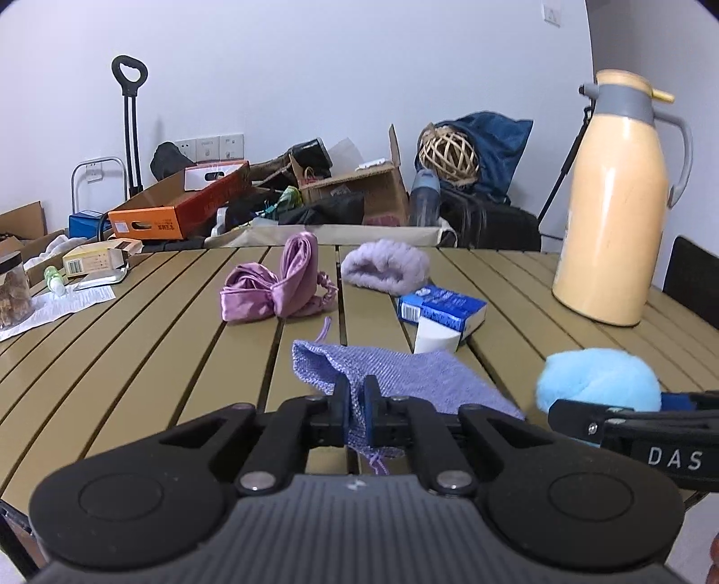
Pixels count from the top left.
**Question:** Where along the depth axis is pixel (203, 195), counting from the camera?
**Answer:** 25.2 inches.

**Question:** depth from camera for the trolley handle located at (130, 87)
**Answer:** 25.5 inches.

**Question:** What's the distance to the woven rattan ball located at (450, 155) from the camera position?
**Answer:** 36.0 inches.

**Question:** Check whether the orange box located at (180, 207) lies at a greater depth than the slatted olive-tan table located at (157, 342).
**Answer:** Yes.

**Question:** Are the camera and pixel (524, 267) separated by more than 37 inches?
**Answer:** No.

**Question:** How far away from the viewer does pixel (399, 220) sit?
**Answer:** 28.3 inches.

